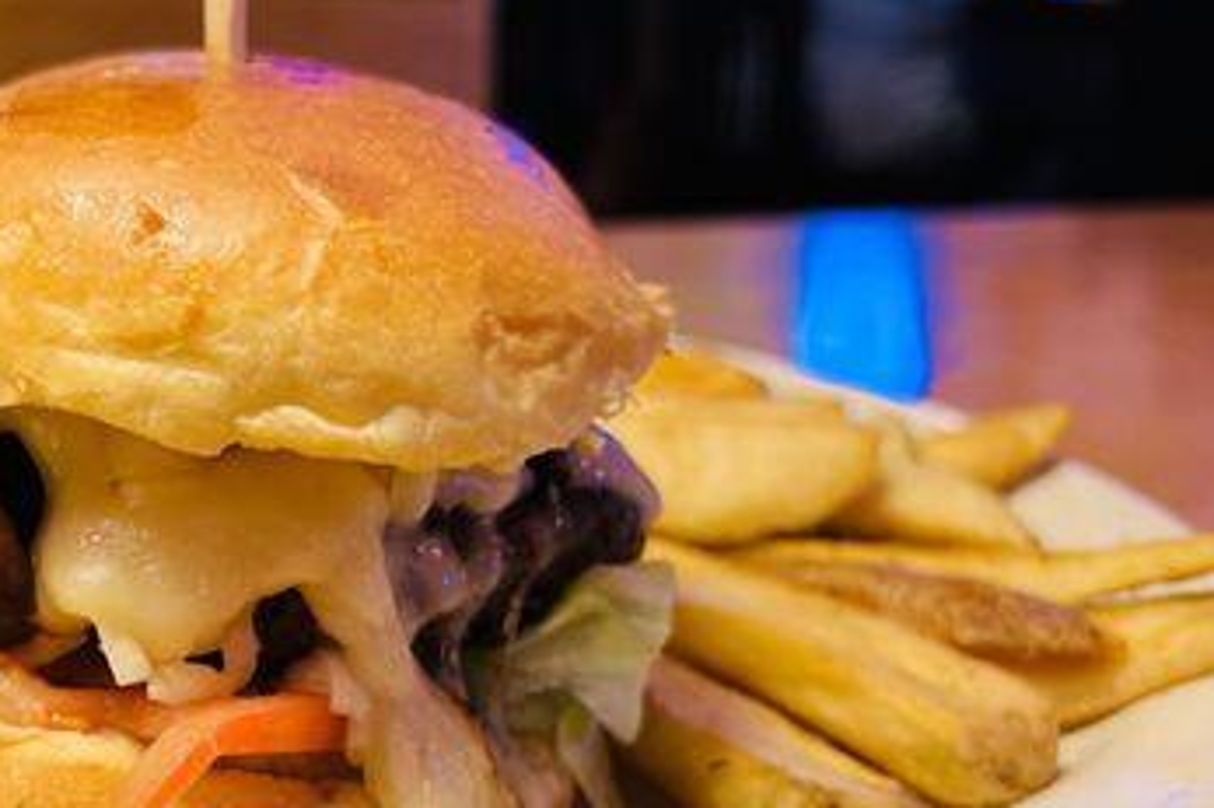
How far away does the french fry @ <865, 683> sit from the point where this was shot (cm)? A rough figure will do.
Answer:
It's roughly 43 cm from the lens.
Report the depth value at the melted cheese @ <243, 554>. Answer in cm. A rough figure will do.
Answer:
Roughly 38 cm.
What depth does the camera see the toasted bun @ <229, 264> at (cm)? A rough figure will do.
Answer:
The toasted bun @ <229, 264> sits about 38 cm away.
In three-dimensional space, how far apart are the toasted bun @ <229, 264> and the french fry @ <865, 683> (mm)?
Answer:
That's roughly 112 mm.
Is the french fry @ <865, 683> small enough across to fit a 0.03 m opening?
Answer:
Yes
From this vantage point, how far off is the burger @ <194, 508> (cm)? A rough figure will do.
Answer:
It's 39 cm away.
